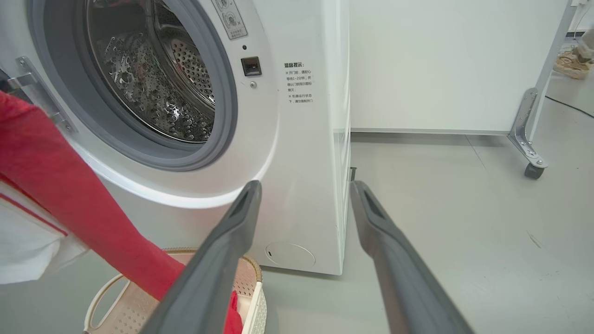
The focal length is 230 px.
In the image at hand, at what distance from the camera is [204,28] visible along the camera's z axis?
245 millimetres

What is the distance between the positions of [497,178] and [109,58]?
1.064 meters

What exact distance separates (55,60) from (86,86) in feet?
0.187

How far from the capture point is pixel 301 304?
1.527 feet

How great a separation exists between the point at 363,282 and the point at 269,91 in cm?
43.7

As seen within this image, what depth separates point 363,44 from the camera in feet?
2.334

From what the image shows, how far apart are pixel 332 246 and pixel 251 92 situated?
299mm

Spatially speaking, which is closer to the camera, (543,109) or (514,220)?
(514,220)

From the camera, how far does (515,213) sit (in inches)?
22.60

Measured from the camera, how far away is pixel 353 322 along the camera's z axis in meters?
0.427

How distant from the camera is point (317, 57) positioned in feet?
0.741

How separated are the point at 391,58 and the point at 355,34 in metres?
0.137

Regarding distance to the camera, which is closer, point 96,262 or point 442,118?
point 96,262

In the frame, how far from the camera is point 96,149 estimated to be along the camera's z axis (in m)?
0.421

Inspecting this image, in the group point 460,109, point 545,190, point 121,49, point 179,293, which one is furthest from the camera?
point 460,109

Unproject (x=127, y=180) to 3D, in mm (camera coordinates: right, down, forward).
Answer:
(-336, 30, 451)

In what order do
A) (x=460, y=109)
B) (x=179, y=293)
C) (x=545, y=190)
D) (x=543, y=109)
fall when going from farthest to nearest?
(x=543, y=109) → (x=460, y=109) → (x=545, y=190) → (x=179, y=293)

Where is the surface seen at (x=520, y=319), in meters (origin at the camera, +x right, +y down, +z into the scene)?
(0.411, 0.282, 0.389)

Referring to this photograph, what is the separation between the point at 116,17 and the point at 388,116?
2.701 feet

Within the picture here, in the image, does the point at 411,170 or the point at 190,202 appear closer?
the point at 190,202

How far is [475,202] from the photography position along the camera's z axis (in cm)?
62.4

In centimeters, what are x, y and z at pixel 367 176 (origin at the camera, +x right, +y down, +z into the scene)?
(24.1, 3.7, 77.0)

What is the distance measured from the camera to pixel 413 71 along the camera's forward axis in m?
0.722
